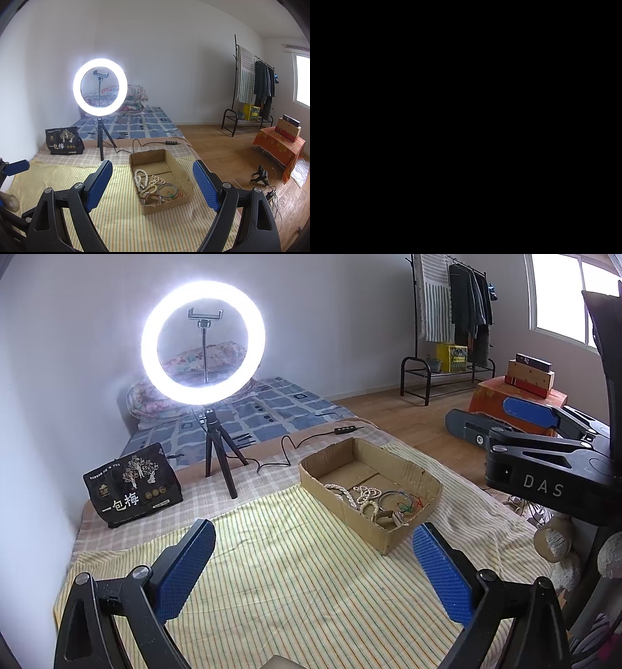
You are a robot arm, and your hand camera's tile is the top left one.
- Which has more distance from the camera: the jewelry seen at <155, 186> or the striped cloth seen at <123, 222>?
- the jewelry
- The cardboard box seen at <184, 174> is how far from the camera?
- 15.3 inches
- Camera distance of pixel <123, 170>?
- 18.7 inches
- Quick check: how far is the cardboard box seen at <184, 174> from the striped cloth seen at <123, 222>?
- 10.1 inches
